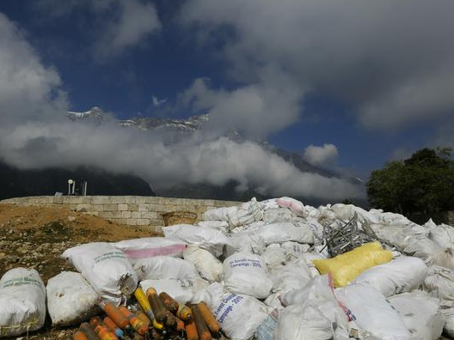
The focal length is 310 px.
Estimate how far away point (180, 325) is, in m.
2.98
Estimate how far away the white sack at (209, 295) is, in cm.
338.3
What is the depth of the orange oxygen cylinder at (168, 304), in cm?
306.4
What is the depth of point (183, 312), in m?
3.05
